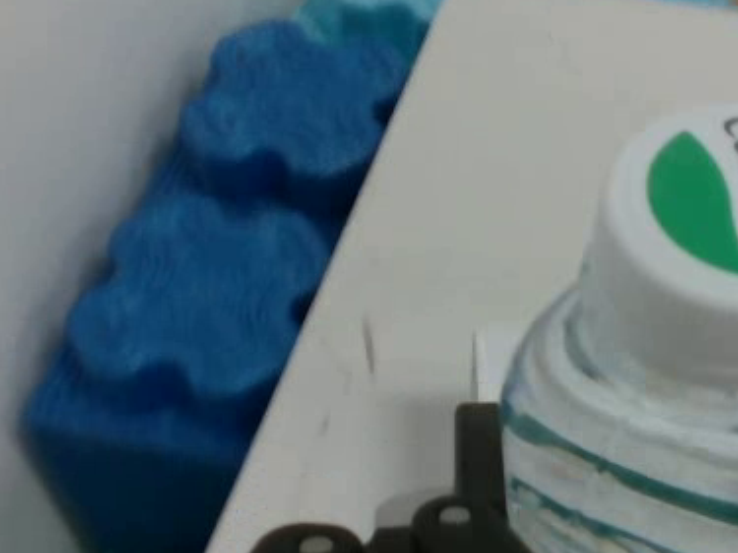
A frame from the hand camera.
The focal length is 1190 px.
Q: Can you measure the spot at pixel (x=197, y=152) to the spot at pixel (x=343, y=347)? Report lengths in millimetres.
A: About 182mm
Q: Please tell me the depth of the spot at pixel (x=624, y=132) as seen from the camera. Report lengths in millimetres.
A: About 628mm
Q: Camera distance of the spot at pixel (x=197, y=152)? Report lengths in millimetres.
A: About 671mm
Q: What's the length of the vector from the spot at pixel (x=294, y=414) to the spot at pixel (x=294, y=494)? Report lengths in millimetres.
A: About 40mm
